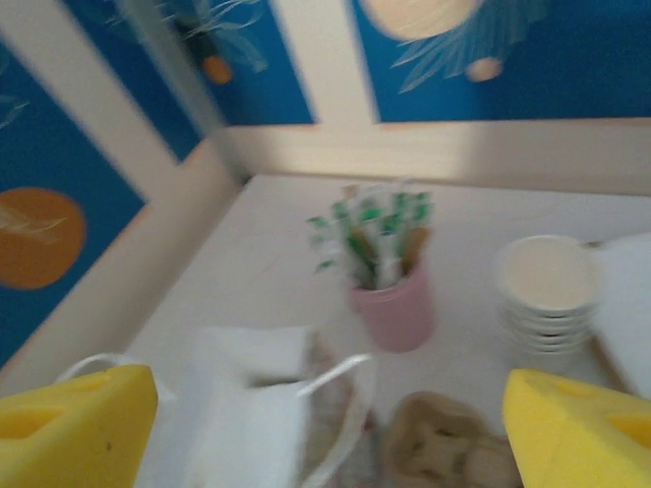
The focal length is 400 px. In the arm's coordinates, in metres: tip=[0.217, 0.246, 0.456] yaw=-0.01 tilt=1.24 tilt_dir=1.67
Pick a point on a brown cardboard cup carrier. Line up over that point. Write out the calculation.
Brown cardboard cup carrier: pixel (448, 447)
Going straight down, the gripper lands: below the image
Offset right in the image ≈ 0.013 m
Offset up in the image ≈ 0.098 m
Image right, in the arm's axes = (cos(yaw), sin(yaw)) = (cos(-0.01), sin(-0.01)) = (1.000, -0.010)
Image up, in the arm's axes = (-sin(yaw), cos(yaw)) = (0.010, 1.000)
Move = offset right × image right + offset up × image up = 0.013 × (1.000, -0.010) + 0.098 × (0.010, 1.000) = (0.014, 0.098) m
New position = tip + move = (0.217, 0.246) + (0.014, 0.098) = (0.231, 0.344) m
Distance to move = √(0.014² + 0.098²) = 0.099 m
Lined up already (within 0.02 m)? 0.099 ≥ 0.02, so no
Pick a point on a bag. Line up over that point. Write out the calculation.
Bag: pixel (249, 418)
Going straight down, the gripper lands: below the image
Offset right in the image ≈ -0.116 m
Offset up in the image ≈ 0.066 m
Image right, in the arm's axes = (cos(yaw), sin(yaw)) = (cos(-0.01), sin(-0.01)) = (1.000, -0.010)
Image up, in the arm's axes = (-sin(yaw), cos(yaw)) = (0.010, 1.000)
Move = offset right × image right + offset up × image up = -0.116 × (1.000, -0.010) + 0.066 × (0.010, 1.000) = (-0.115, 0.067) m
New position = tip + move = (0.217, 0.246) + (-0.115, 0.067) = (0.102, 0.313) m
Distance to move = √((-0.115)² + 0.067²) = 0.133 m
Lined up already (within 0.02 m)? 0.133 ≥ 0.02, so no
